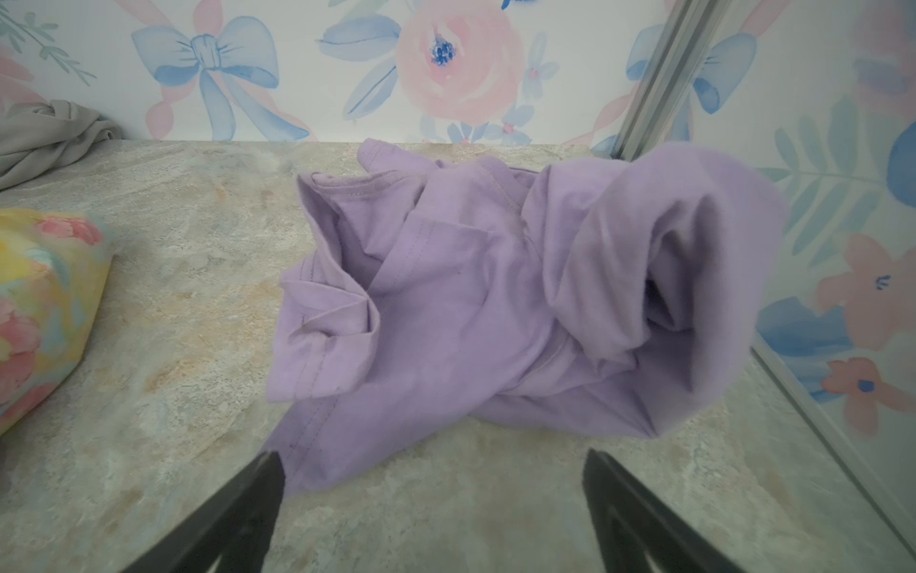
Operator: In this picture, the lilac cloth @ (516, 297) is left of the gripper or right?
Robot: Right.
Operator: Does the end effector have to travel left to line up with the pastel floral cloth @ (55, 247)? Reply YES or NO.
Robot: YES.
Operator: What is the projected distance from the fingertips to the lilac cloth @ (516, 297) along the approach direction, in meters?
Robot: Roughly 0.099m.
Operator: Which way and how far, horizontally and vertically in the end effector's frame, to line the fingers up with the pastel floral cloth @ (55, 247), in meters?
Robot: Left by 0.224m, up by 0.021m.
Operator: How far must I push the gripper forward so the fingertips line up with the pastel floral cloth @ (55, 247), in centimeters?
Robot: Roughly 12.1cm.
